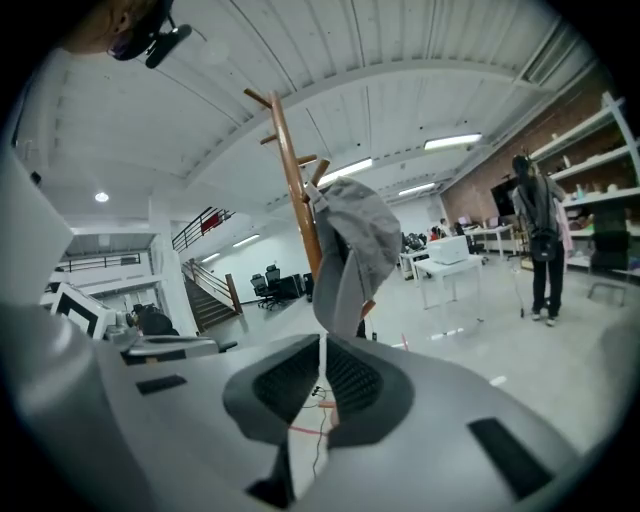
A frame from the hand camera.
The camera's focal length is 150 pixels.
Give me the difference in range between the spot at pixel x=417, y=211 and the spot at pixel x=448, y=294, the first being farther. (Unit: feet) 6.1 feet more distance.
What's the camera's distance to the spot at pixel x=410, y=299? (Unit: feet) About 8.3 feet.
what is distance of the spot at pixel x=414, y=133 to the camera
(Unit: feet) About 6.3 feet.
